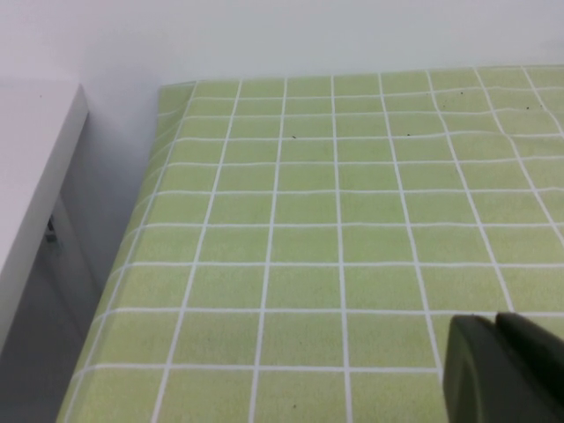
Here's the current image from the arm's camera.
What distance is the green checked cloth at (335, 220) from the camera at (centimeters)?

about 39.4 centimeters

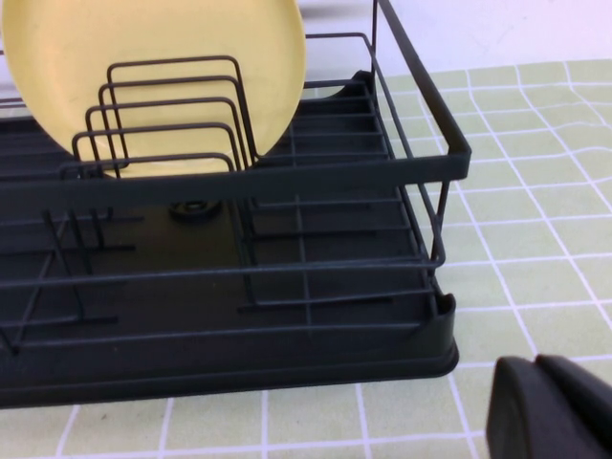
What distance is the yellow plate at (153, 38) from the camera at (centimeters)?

about 40.4 centimeters

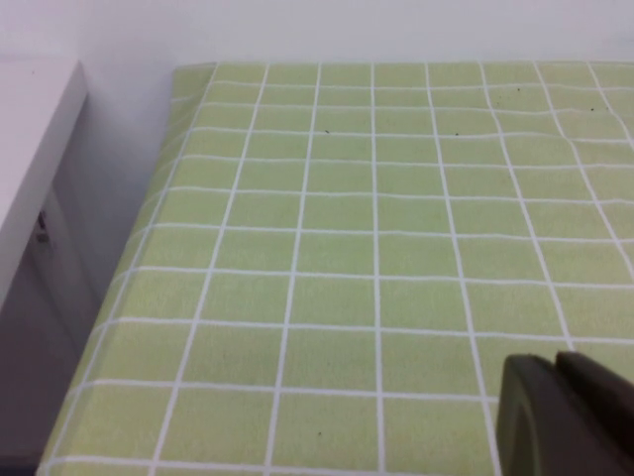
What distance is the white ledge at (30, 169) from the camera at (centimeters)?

about 47.1 centimeters

